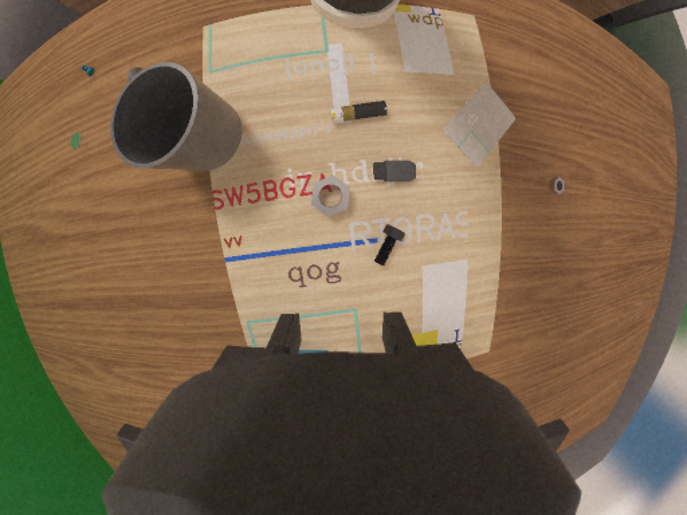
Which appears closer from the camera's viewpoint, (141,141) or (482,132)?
(141,141)

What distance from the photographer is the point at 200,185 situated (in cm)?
23.6

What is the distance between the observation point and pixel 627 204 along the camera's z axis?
285 millimetres

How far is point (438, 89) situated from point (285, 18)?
0.560 ft

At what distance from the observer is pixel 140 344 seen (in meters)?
0.276

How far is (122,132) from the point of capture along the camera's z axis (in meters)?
0.135

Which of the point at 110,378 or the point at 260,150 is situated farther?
the point at 110,378

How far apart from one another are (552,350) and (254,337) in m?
0.444

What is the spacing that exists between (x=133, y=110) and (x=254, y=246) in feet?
0.544

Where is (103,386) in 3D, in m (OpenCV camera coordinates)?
(-0.390, 0.211, 0.292)

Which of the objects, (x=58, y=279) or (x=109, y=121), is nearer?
(x=109, y=121)

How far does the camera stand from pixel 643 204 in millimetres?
289

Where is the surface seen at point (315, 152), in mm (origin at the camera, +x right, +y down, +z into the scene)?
(-25, -96, 238)

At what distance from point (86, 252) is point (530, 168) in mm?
548

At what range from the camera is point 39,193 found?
0.206 meters

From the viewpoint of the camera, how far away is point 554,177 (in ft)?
0.850

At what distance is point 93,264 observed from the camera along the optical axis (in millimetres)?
243
